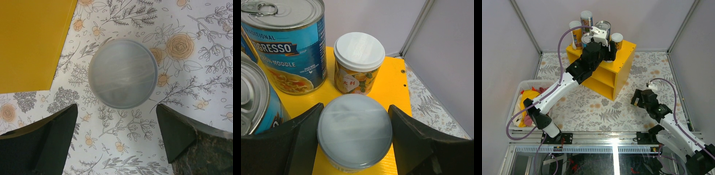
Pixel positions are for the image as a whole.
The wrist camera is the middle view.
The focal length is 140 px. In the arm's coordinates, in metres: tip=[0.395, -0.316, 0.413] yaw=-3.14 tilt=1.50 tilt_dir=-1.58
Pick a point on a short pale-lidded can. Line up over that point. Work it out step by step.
Short pale-lidded can: at (354, 135)
Where the gripper would land: (354, 107)
Error right in the image ≈ -0.002 m
Error up in the image ≈ -0.034 m
Image right, in the arm's axes = (cos(yaw), sin(yaw)) = (cos(-3.14), sin(-3.14)) = (-1.000, -0.002)
Image up, in the arm's axes = (-sin(yaw), cos(yaw)) = (0.002, -1.000)
Move = error right × image right + error up × image up = -0.002 × (-1.000, -0.002) + (-0.034) × (0.002, -1.000) = (0.002, 0.034) m
Goal = tip + move = (0.395, -0.316) + (0.002, 0.034) = (0.397, -0.282) m
Length of the move = √(0.002² + 0.034²) = 0.034 m
Lined up before moving (within 0.02 m)? 0.034 ≥ 0.02, so no
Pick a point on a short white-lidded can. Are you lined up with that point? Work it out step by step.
Short white-lidded can: at (359, 62)
Where the gripper would land: (354, 107)
Error right in the image ≈ 0.002 m
Error up in the image ≈ 0.050 m
Image right, in the arm's axes = (cos(yaw), sin(yaw)) = (cos(-3.14), sin(-3.14)) = (-1.000, -0.002)
Image up, in the arm's axes = (-sin(yaw), cos(yaw)) = (0.002, -1.000)
Move = error right × image right + error up × image up = 0.002 × (-1.000, -0.002) + 0.050 × (0.002, -1.000) = (-0.002, -0.050) m
Goal = tip + move = (0.395, -0.316) + (-0.002, -0.050) = (0.393, -0.366) m
Length of the move = √((-0.002)² + (-0.050)²) = 0.050 m
Lined up (within 0.02 m)? 0.050 ≥ 0.02, so no
